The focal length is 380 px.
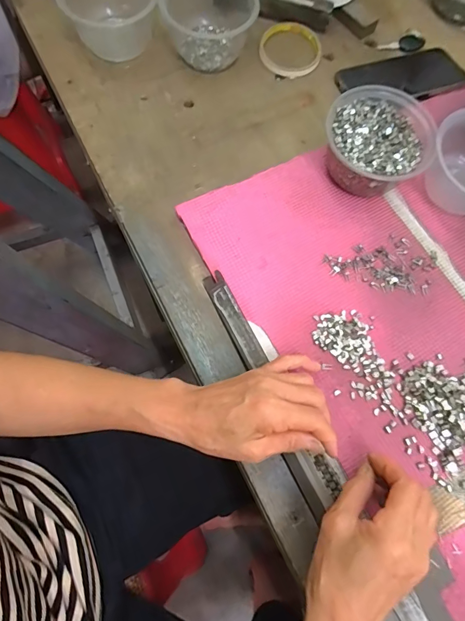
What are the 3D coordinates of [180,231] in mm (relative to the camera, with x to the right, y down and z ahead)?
(-58, -87, 416)

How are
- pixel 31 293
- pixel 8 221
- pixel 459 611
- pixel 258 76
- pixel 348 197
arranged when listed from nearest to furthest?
pixel 459 611, pixel 348 197, pixel 258 76, pixel 31 293, pixel 8 221

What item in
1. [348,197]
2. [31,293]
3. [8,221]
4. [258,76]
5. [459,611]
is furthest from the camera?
[8,221]

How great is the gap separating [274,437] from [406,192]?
32.0 cm

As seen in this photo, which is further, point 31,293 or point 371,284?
point 31,293

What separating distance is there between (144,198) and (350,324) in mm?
264

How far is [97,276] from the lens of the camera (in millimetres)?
1195

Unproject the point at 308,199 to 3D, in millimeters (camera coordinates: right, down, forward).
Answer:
(86, -125, 428)

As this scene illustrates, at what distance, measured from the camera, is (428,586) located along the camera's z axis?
1.040 feet

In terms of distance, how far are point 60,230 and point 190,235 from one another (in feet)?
2.33

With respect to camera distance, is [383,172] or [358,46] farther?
[358,46]

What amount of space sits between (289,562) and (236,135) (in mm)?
457

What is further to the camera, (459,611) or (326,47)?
(326,47)

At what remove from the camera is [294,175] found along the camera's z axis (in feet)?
1.44

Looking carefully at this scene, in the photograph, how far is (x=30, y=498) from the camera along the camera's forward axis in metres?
0.39

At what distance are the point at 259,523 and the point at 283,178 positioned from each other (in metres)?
0.81

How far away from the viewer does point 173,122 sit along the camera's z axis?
460 millimetres

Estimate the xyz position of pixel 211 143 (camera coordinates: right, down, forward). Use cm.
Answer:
(-2.5, -20.1, 45.7)

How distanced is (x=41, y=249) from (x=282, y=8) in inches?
37.00

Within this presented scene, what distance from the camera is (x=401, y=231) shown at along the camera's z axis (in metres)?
0.42

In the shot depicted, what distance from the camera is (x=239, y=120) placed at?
471 mm

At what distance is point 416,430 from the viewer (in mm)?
353

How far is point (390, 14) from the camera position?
0.55 m
